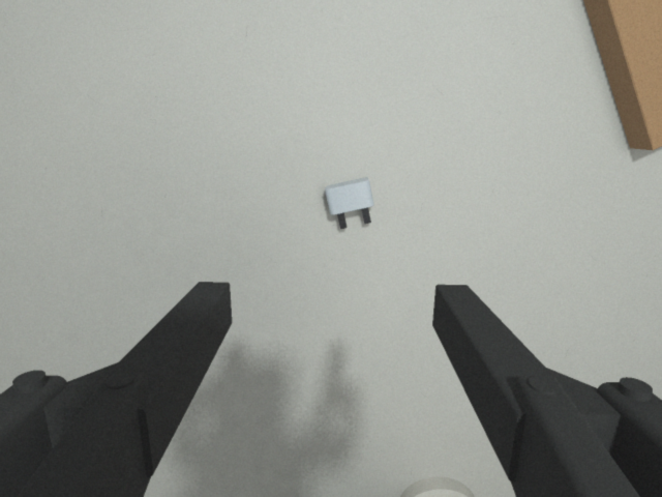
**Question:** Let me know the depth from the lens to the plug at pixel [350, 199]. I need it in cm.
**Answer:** roughly 36.1 cm

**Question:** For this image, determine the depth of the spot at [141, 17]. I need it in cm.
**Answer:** roughly 35.0 cm

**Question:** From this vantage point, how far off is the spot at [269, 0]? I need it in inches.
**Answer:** roughly 13.5 in

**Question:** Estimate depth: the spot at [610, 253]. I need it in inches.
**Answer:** roughly 15.4 in

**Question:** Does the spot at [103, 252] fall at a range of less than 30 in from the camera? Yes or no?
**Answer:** yes

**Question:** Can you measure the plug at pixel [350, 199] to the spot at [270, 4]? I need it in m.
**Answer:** roughly 0.170 m

